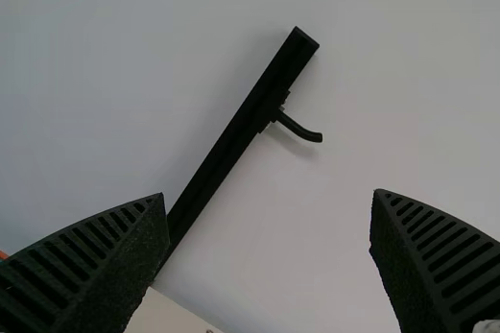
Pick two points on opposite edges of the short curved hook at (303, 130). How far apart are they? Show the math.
Physical size ≈ 7.5 cm
Endpoints: (276, 114), (321, 141)
Size in pixels = √((321 − 276)² + (141 − 114)²) = 52 px
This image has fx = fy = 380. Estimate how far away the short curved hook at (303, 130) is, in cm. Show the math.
Distance = focal length × physical size / size in pixels = 380 × 7.5 / 52 = 54.8 cm
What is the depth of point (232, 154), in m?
0.540
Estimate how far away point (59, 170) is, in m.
0.608
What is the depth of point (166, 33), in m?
0.530
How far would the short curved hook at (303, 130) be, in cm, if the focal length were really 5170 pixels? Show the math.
Distance = focal length × physical size / size in pixels = 5170 × 7.5 / 52 = 745.7 cm
